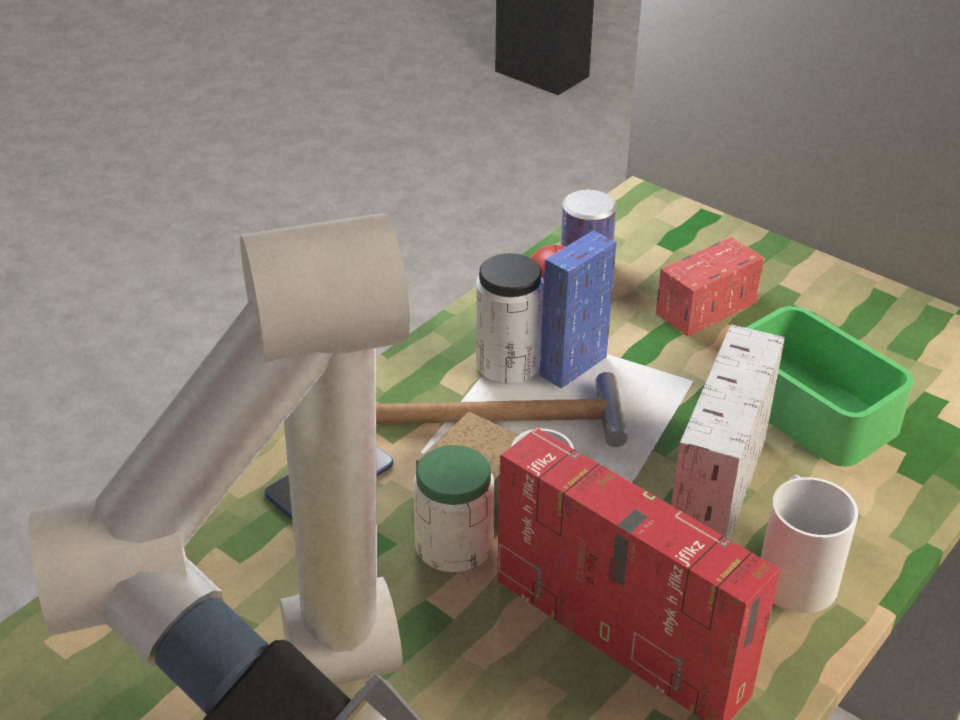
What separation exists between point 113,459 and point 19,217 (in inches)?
42.07

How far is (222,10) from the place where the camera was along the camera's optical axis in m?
4.661

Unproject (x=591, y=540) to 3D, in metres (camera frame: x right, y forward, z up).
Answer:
(0.107, 1.261, -0.173)

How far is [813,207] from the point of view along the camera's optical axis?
1879 millimetres

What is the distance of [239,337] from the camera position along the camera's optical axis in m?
0.815

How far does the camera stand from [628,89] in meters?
4.217

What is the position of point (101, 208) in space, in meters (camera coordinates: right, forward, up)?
(-1.048, 3.648, 0.420)

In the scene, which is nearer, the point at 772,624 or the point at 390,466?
the point at 772,624

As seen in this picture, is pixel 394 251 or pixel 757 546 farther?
pixel 757 546

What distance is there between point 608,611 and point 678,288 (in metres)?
0.562

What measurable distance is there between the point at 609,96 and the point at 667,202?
7.393 feet

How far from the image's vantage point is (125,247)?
11.482 feet

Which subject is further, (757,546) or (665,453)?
(665,453)

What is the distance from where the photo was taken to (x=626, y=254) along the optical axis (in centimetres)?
189.9

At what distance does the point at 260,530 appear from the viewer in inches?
57.89

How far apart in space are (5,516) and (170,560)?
2.056 m

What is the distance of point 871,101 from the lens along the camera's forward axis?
1738 mm
